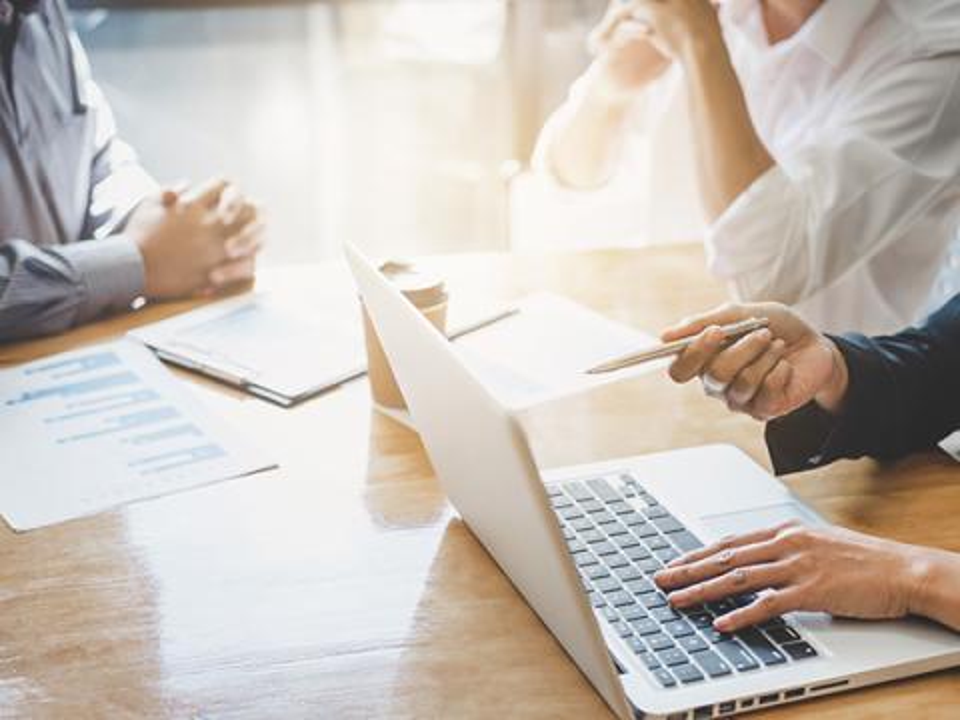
**Question:** Which has the larger depth value, point (783, 87) or the silver pen at (679, 347)?
**Answer:** Point (783, 87)

**Question:** Which has the larger depth value, point (37, 451) or the laptop keyboard at (641, 607)?
**Answer:** Point (37, 451)

**Question:** Which has the larger depth value, point (851, 241) or point (885, 579)?
**Answer:** Point (851, 241)

